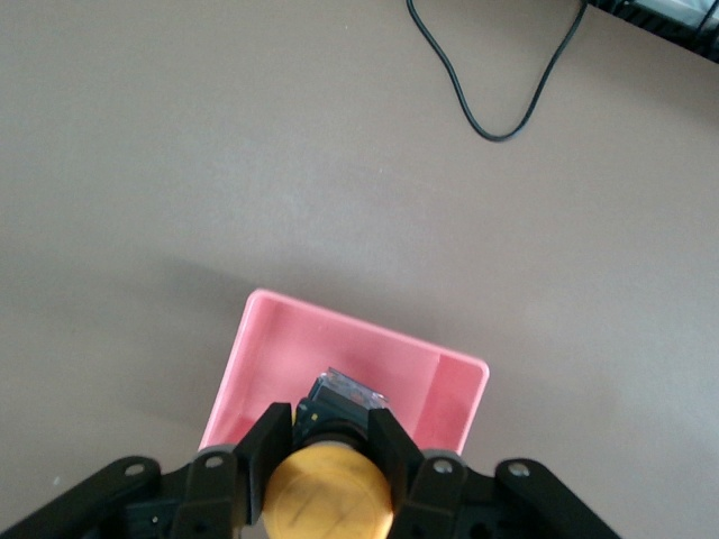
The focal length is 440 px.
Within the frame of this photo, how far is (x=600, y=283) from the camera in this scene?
33.1 centimetres

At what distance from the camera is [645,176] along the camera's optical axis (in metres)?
0.33

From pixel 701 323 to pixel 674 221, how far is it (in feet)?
0.28

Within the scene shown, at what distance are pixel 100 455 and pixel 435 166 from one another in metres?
0.32

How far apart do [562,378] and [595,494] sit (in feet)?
0.32

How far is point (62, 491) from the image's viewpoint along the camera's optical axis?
0.996 feet

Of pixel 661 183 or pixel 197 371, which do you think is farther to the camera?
pixel 661 183

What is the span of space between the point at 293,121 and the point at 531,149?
176 millimetres

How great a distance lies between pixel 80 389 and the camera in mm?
302

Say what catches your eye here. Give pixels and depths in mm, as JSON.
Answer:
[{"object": "yellow button", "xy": [329, 491], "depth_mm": 122}, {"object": "pink box", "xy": [371, 349], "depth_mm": 315}]

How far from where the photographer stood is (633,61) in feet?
1.07

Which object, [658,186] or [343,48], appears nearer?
[343,48]

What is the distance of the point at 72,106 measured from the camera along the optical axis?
0.964 feet

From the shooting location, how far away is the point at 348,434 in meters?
0.15

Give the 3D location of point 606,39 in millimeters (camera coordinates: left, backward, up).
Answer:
(-183, -323, 174)

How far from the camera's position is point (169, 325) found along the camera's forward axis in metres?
0.30

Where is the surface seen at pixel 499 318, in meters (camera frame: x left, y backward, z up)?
(-0.102, -0.325, -0.035)

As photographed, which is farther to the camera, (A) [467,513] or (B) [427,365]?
(B) [427,365]
